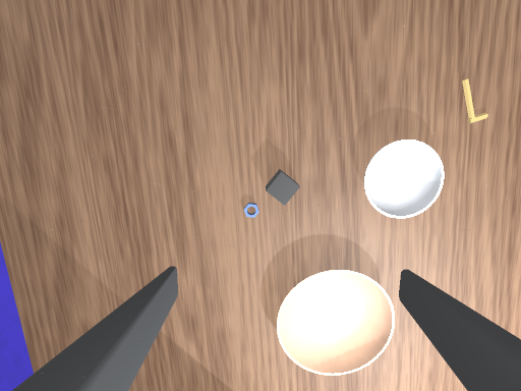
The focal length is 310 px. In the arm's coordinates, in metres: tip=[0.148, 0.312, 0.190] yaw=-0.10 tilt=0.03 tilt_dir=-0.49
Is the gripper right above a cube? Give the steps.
Cube: pixel (282, 186)
Going straight down, the gripper lands at: (269, 189)
Gap right in the picture ≈ 0.015 m
Gap up in the picture ≈ 0.003 m
Picture right, in the arm's axes = (cos(yaw), sin(yaw)) = (cos(-0.10), sin(-0.10)) = (0.995, -0.100)
Picture up, in the arm's axes = (-sin(yaw), cos(yaw)) = (0.100, 0.995)
Move = gap right × picture right + gap up × picture up = 0.015 × (0.995, -0.100) + 0.003 × (0.100, 0.995) = (0.015, 0.001) m
Target = tip + move = (0.148, 0.312) + (0.015, 0.001) = (0.163, 0.313) m
Length of the move = √(0.015² + 0.001²) = 0.015 m
Lined up (within 0.02 m)? 0.015 < 0.02, so yes
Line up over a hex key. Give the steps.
Hex key: pixel (470, 104)
Going straight down, the gripper lands at: (269, 189)
Gap right in the picture ≈ 0.228 m
Gap up in the picture ≈ 0.095 m
Picture right, in the arm's axes = (cos(yaw), sin(yaw)) = (cos(-0.10), sin(-0.10)) = (0.995, -0.100)
Picture up, in the arm's axes = (-sin(yaw), cos(yaw)) = (0.100, 0.995)
Move = gap right × picture right + gap up × picture up = 0.228 × (0.995, -0.100) + 0.095 × (0.100, 0.995) = (0.236, 0.072) m
Target = tip + move = (0.148, 0.312) + (0.236, 0.072) = (0.384, 0.384) m
Length of the move = √(0.236² + 0.072²) = 0.247 m
Lined up before the move (within 0.02 m)? 0.247 ≥ 0.02, so no
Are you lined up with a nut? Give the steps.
Nut: pixel (251, 214)
Going straight down, the gripper lands at: (269, 189)
Gap right in the picture ≈ -0.020 m
Gap up in the picture ≈ -0.034 m
Picture right, in the arm's axes = (cos(yaw), sin(yaw)) = (cos(-0.10), sin(-0.10)) = (0.995, -0.100)
Picture up, in the arm's axes = (-sin(yaw), cos(yaw)) = (0.100, 0.995)
Move = gap right × picture right + gap up × picture up = -0.020 × (0.995, -0.100) + (-0.034) × (0.100, 0.995) = (-0.023, -0.032) m
Target = tip + move = (0.148, 0.312) + (-0.023, -0.032) = (0.125, 0.280) m
Length of the move = √((-0.023)² + (-0.032)²) = 0.039 m
Lined up (within 0.02 m)? 0.039 ≥ 0.02, so no
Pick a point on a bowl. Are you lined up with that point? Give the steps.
Bowl: pixel (404, 178)
Going straight down, the gripper lands at: (269, 189)
Gap right in the picture ≈ 0.162 m
Gap up in the picture ≈ 0.009 m
Picture right, in the arm's axes = (cos(yaw), sin(yaw)) = (cos(-0.10), sin(-0.10)) = (0.995, -0.100)
Picture up, in the arm's axes = (-sin(yaw), cos(yaw)) = (0.100, 0.995)
Move = gap right × picture right + gap up × picture up = 0.162 × (0.995, -0.100) + 0.009 × (0.100, 0.995) = (0.162, -0.007) m
Target = tip + move = (0.148, 0.312) + (0.162, -0.007) = (0.310, 0.305) m
Length of the move = √(0.162² + (-0.007)²) = 0.162 m
Lined up (within 0.02 m)? 0.162 ≥ 0.02, so no
